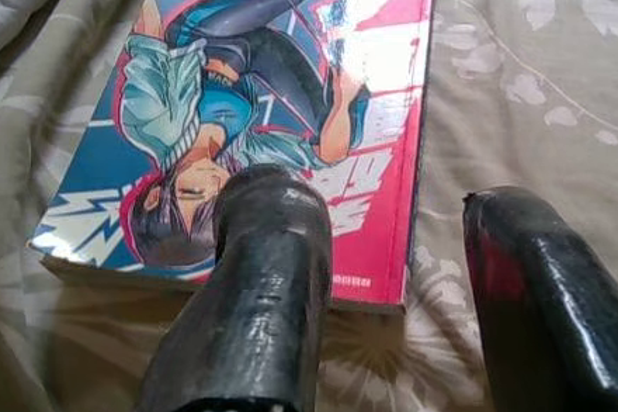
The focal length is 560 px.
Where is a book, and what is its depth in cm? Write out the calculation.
Pixel: (273, 51)
Endpoints: (107, 86), (419, 144)
Apparent span = sqrt((419 - 107)**2 + (144 - 86)**2) = 317 px
Actual span ~ 15.1 cm
Depth = focal length * actual span / apparent span = 560 * 15.1 / 317 = 26.7 cm
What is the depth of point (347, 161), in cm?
26.4
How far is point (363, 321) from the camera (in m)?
0.24
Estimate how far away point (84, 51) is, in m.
0.29
